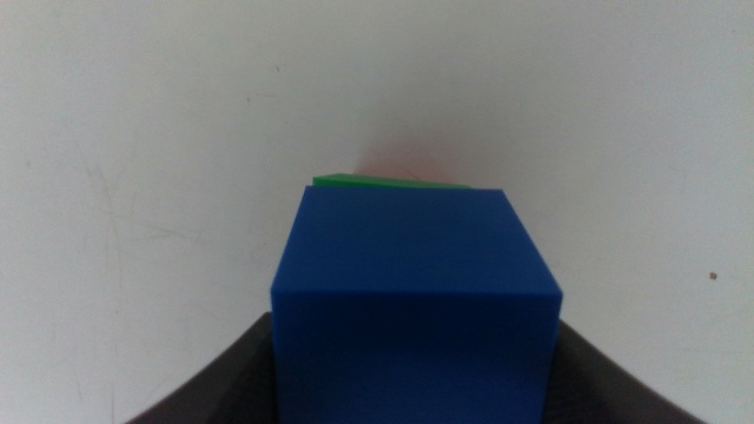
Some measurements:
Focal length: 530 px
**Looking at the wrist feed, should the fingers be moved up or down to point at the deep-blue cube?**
up

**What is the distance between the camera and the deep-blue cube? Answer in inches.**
3.9

